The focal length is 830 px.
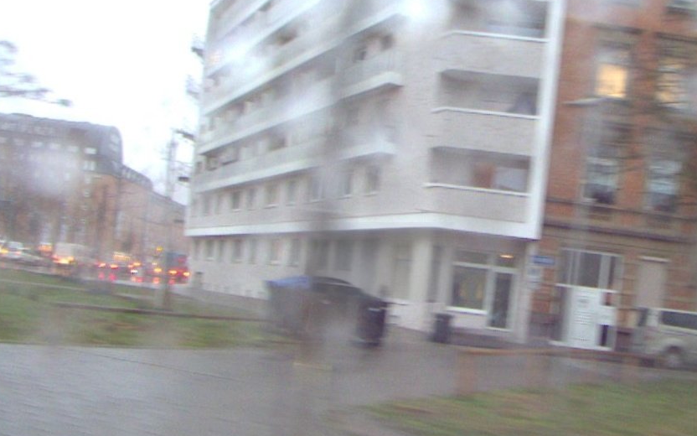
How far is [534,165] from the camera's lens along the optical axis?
3034 centimetres

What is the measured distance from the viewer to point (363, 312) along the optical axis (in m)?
20.1

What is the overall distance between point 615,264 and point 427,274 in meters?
7.18

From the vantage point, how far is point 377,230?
3525cm

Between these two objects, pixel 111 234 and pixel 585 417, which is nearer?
pixel 585 417

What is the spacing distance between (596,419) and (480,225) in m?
20.3

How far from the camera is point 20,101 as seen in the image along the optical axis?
55.4ft

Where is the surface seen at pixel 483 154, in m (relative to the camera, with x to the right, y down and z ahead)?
(5.15, -2.28, 31.28)

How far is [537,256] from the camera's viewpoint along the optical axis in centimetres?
2889

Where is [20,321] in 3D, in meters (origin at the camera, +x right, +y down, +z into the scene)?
(-6.19, 1.97, 16.73)

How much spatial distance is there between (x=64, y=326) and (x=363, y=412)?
905 centimetres

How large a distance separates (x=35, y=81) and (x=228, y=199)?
137ft

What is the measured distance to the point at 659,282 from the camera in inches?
1189

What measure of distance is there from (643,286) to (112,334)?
2076 centimetres

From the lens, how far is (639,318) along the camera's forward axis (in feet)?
97.3

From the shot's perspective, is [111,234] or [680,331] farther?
[111,234]

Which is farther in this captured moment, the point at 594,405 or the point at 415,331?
the point at 415,331

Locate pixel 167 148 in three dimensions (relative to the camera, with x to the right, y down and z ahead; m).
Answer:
(-4.65, -1.68, 23.02)

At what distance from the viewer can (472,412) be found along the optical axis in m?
10.1

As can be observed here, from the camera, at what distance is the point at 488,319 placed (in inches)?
1247

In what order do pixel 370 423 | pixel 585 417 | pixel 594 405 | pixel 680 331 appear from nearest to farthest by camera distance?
pixel 370 423 → pixel 585 417 → pixel 594 405 → pixel 680 331

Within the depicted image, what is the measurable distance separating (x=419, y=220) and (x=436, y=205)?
119 cm

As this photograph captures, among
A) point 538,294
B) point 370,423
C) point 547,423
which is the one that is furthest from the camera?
point 538,294
